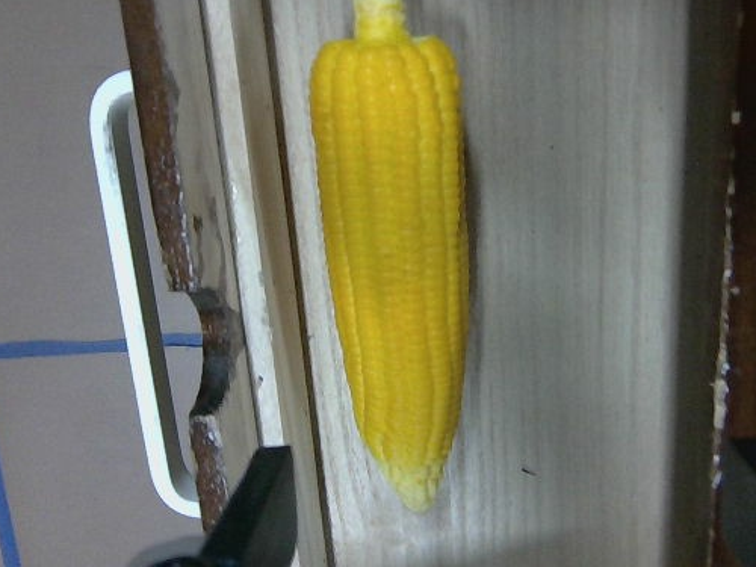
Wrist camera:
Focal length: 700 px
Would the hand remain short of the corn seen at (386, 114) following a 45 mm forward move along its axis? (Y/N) Y
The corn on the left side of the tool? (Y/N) Y
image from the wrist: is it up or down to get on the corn Direction: up.
